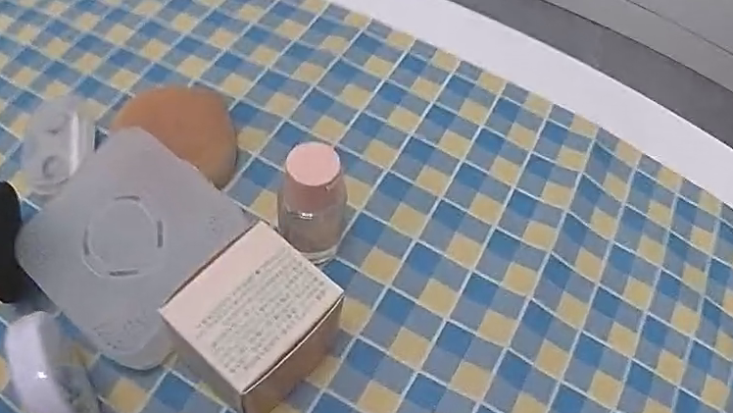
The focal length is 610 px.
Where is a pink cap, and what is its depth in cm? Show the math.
Pixel: (314, 170)
Endpoints: (313, 142), (313, 211)
Span in pixels = 211 − 142 = 69 px
Physical span ≈ 2.6 cm
Depth = focal length × physical span ÷ span in pixels = 610 × 2.6 ÷ 69 = 23.0 cm
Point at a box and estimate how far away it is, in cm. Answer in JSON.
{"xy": [254, 321], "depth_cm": 20.1}
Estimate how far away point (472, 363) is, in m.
0.25
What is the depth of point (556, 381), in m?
0.25
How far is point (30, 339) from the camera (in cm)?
18.9
